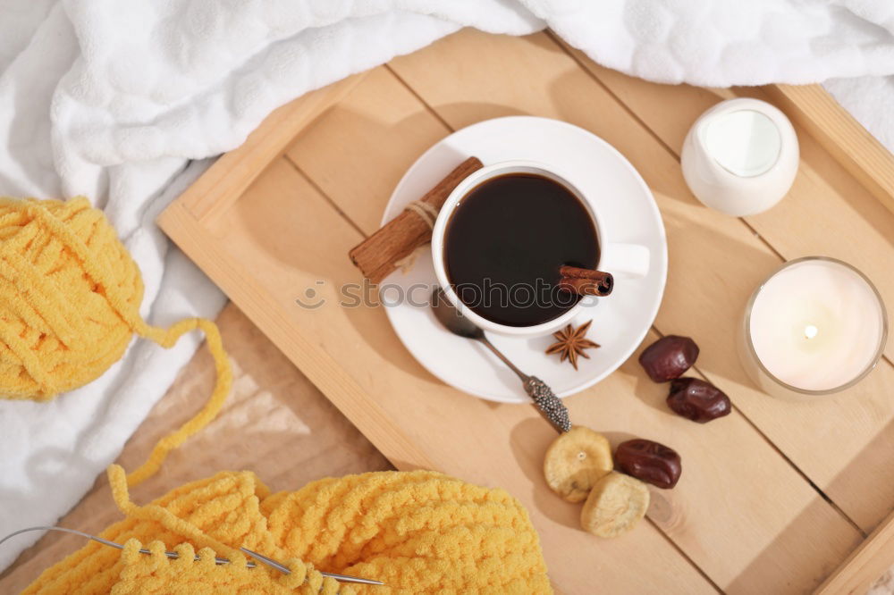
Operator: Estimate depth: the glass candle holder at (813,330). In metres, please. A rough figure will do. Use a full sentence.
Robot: The distance between the lens and the glass candle holder at (813,330) is 0.62 metres.
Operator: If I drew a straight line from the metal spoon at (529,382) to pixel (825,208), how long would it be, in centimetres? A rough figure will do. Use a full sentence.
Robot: A straight line from the metal spoon at (529,382) to pixel (825,208) would be 19 centimetres long.
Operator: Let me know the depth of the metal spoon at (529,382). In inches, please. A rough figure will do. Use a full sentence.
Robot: The metal spoon at (529,382) sits 24 inches from the camera.
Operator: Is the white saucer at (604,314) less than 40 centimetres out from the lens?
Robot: No.
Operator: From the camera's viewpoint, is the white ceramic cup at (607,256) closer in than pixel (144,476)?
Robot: Yes.
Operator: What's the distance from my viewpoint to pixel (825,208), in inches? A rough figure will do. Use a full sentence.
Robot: The depth of pixel (825,208) is 25 inches.
